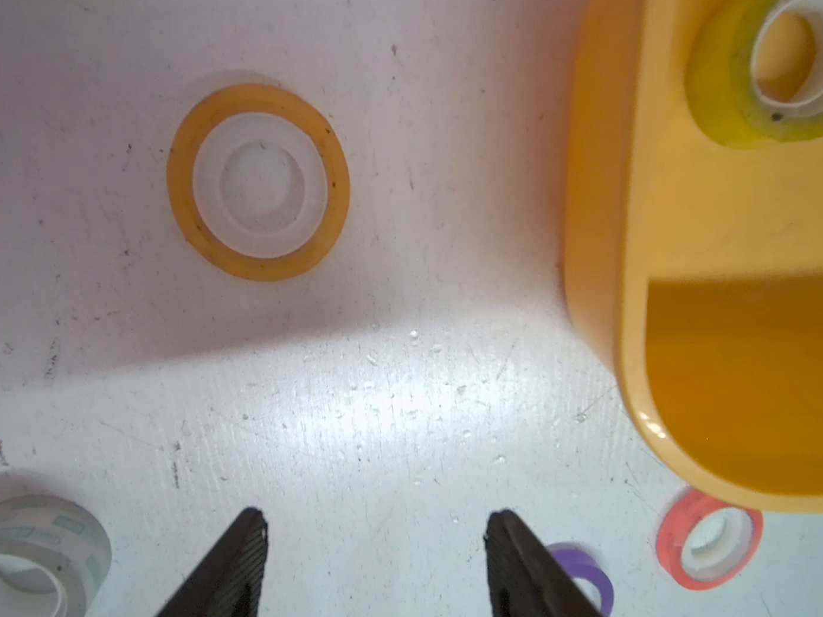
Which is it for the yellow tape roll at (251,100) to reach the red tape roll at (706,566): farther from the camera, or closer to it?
farther

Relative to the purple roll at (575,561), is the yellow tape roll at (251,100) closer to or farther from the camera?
closer

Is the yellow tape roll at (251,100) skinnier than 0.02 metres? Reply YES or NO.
NO

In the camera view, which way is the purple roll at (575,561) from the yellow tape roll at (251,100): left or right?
right

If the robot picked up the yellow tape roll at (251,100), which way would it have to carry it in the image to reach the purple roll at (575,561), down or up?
down

